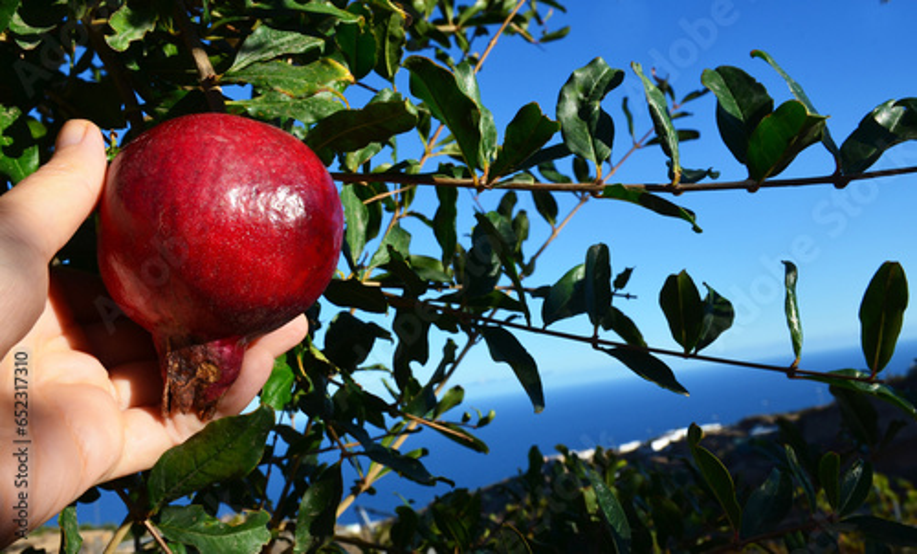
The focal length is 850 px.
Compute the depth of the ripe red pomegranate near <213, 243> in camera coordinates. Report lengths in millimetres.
272 mm
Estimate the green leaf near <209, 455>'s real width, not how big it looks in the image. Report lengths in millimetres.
21 mm
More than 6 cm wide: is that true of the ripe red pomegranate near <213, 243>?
yes
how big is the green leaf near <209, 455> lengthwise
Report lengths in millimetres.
56 mm
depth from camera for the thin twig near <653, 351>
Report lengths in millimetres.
341 mm
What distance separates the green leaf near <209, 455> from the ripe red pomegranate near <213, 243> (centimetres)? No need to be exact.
10 cm
